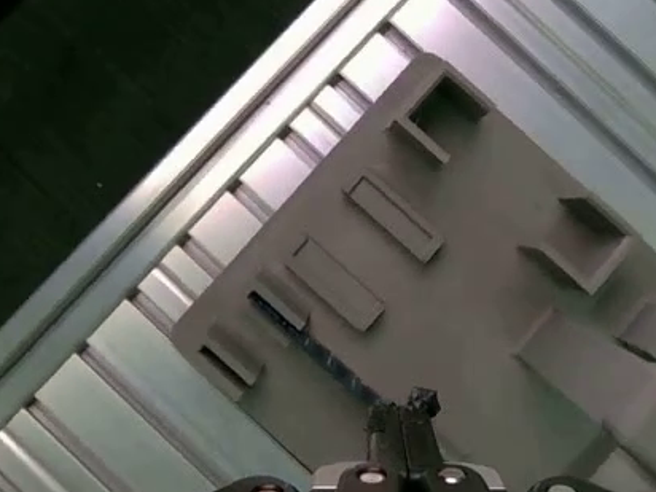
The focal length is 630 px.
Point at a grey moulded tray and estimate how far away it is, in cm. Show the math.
Position in the image: (440, 258)
Opposite edges: (296, 192), (599, 465)
Size in pixels = √((599 − 296)² + (465 − 192)²) = 408 px
Physical size ≈ 21.6 cm
Distance from the camera = focal length × physical size / size in pixels = 630 × 21.6 / 408 = 33.4 cm
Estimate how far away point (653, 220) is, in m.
0.34
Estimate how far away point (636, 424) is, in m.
0.20
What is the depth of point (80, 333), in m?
0.34
